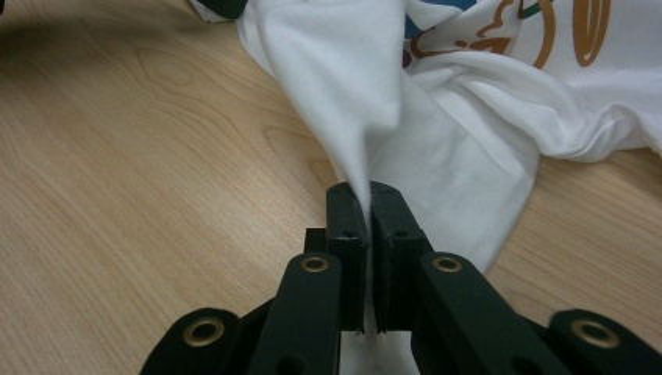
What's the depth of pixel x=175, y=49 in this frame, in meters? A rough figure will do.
~0.19 meters.
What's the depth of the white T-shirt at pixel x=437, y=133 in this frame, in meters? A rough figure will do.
~0.14 meters.
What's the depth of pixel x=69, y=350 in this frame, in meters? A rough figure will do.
~0.11 meters.
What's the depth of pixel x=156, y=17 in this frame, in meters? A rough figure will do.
~0.20 meters.
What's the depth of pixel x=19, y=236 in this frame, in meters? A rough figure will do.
~0.13 meters.
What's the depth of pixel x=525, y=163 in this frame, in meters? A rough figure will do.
~0.13 meters.
